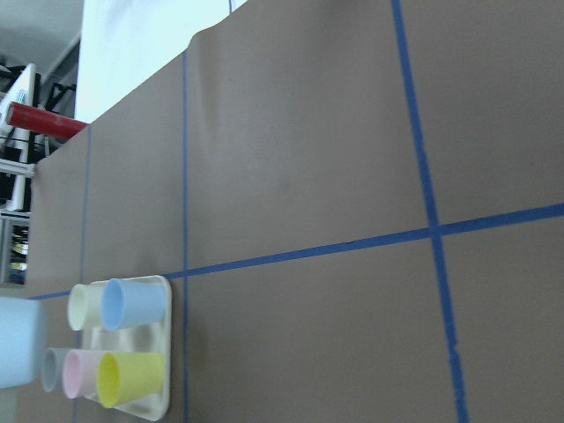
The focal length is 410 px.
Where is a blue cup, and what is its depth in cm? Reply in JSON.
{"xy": [132, 303], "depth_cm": 58.7}
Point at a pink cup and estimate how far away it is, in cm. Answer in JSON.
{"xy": [81, 361], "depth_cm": 64.4}
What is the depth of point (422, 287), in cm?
37.5
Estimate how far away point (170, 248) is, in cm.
67.1
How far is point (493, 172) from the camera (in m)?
0.347
